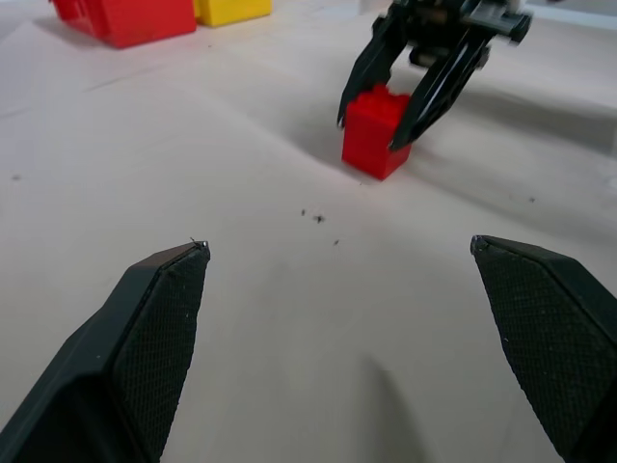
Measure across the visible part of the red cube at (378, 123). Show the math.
True size ≈ 5.1 cm
Edges: (374, 177), (381, 85)
Size in pixels = √((381 - 374)² + (177 - 85)²) = 92 px
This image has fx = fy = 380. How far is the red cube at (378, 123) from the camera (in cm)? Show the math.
Distance from the camera = focal length · true size / size in pixels = 380 · 5.1 / 92 = 21.1 cm
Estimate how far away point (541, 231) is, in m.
0.20
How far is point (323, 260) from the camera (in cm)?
17.4
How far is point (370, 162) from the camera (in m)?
0.22
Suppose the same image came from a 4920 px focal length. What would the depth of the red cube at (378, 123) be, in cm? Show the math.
Distance from the camera = focal length · true size / size in pixels = 4920 · 5.1 / 92 = 272.7 cm
